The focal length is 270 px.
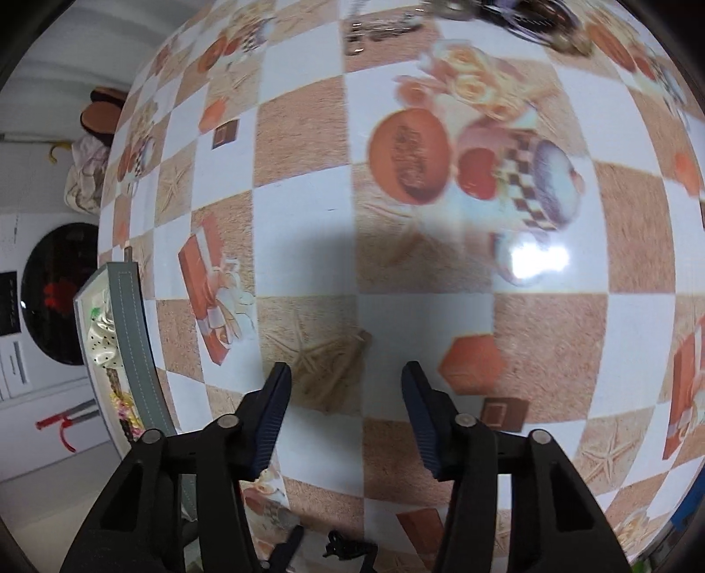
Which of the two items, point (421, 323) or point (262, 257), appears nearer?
point (421, 323)

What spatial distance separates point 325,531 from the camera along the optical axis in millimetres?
163

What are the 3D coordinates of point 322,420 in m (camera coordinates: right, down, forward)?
(-0.014, 0.071, 0.149)

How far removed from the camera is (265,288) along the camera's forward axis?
0.504 ft

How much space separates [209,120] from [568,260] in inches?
10.18

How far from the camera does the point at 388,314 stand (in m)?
0.128

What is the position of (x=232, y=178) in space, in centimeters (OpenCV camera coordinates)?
(-7.6, -8.2, 15.7)

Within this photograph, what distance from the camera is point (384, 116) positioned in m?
0.117

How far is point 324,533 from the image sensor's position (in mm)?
163

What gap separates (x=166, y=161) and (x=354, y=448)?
281 millimetres

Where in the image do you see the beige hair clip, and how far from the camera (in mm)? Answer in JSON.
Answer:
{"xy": [332, 357], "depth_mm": 142}

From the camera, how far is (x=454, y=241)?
0.370ft

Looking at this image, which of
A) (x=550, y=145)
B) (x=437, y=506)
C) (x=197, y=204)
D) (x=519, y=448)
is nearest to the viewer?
(x=519, y=448)

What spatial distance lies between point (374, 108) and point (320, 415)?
17.6cm

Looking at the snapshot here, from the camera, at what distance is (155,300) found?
205 millimetres

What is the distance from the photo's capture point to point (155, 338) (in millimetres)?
213

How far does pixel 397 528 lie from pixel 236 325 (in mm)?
182

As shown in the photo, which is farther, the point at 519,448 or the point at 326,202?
the point at 326,202
